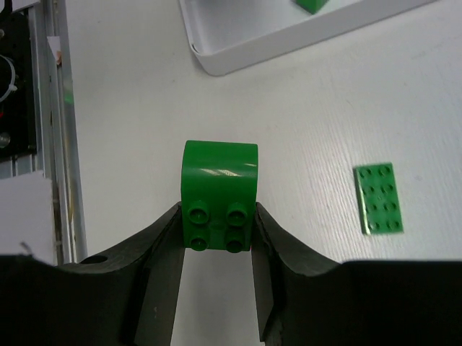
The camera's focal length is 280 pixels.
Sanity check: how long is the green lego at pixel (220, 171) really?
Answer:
About 2.0 in
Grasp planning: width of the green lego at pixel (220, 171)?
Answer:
About 1.2 in
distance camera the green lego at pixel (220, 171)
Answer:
About 4.6 in
